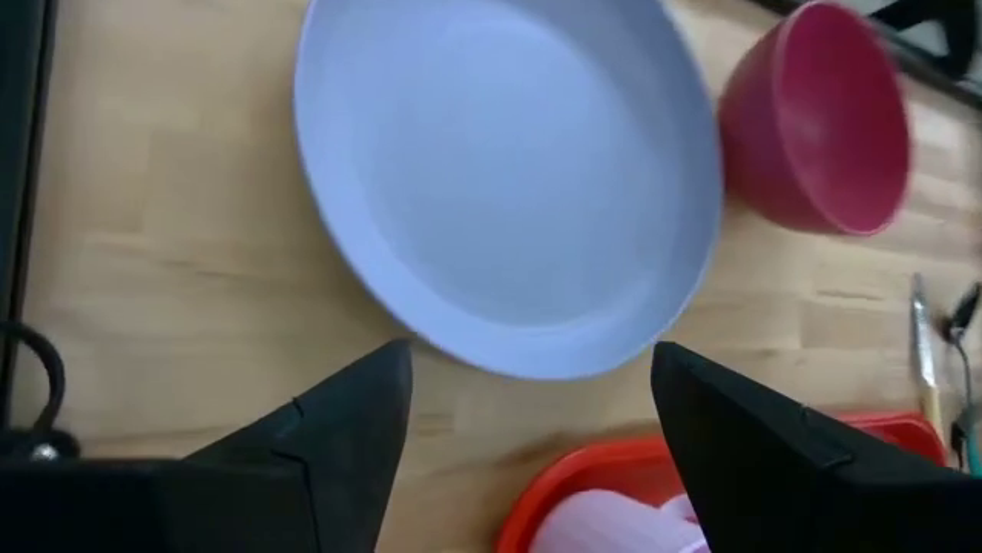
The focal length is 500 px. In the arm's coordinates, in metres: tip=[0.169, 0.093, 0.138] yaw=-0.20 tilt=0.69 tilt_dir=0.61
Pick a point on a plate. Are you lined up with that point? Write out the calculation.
Plate: pixel (510, 140)
Going straight down, the gripper lands at: (364, 356)
Error right in the picture ~ 0.077 m
Error up in the picture ~ 0.121 m
Picture right, in the arm's axes = (cos(yaw), sin(yaw)) = (cos(-0.20), sin(-0.20)) = (0.980, -0.199)
Picture up, in the arm's axes = (-sin(yaw), cos(yaw)) = (0.199, 0.980)
Move = error right * picture right + error up * picture up = 0.077 * (0.980, -0.199) + 0.121 * (0.199, 0.980) = (0.100, 0.103) m
Target = tip + move = (0.169, 0.093) + (0.100, 0.103) = (0.269, 0.196) m
Distance to move = sqrt(0.100**2 + 0.103**2) = 0.144 m
Lined up (within 0.02 m)? 0.144 >= 0.02, so no
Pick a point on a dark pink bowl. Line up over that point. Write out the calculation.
Dark pink bowl: pixel (813, 120)
Going straight down, the gripper lands at: (364, 356)
Error right in the picture ~ 0.319 m
Error up in the picture ~ 0.173 m
Picture right, in the arm's axes = (cos(yaw), sin(yaw)) = (cos(-0.20), sin(-0.20)) = (0.980, -0.199)
Picture up, in the arm's axes = (-sin(yaw), cos(yaw)) = (0.199, 0.980)
Move = error right * picture right + error up * picture up = 0.319 * (0.980, -0.199) + 0.173 * (0.199, 0.980) = (0.347, 0.106) m
Target = tip + move = (0.169, 0.093) + (0.347, 0.106) = (0.516, 0.199) m
Distance to move = sqrt(0.347**2 + 0.106**2) = 0.363 m
Lined up to begin with (within 0.02 m)? 0.363 >= 0.02, so no
